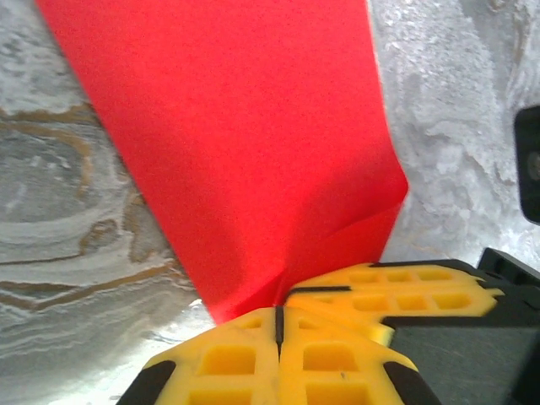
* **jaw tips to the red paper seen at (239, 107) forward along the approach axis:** 1.1 inches
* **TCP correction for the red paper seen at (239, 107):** 0.5 inches left and 2.2 inches up
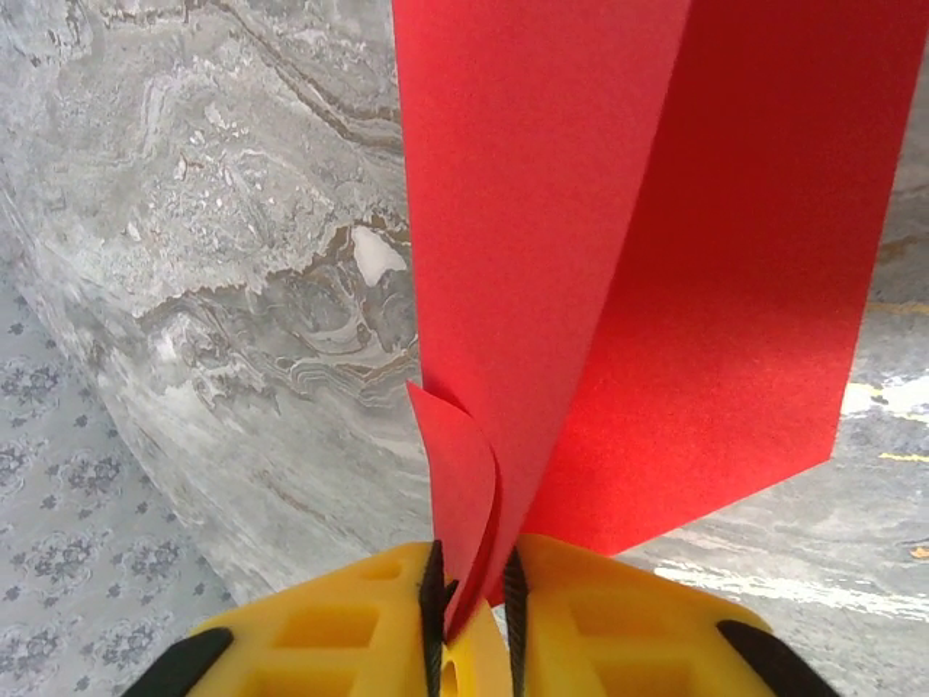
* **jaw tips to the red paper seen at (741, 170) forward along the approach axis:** 1.0 inches
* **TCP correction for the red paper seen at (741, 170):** 1.7 inches right and 2.3 inches up
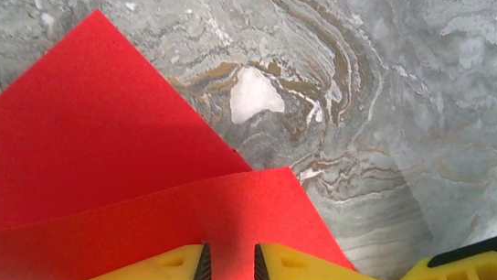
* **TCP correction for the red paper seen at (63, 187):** 1.7 inches left and 0.8 inches up
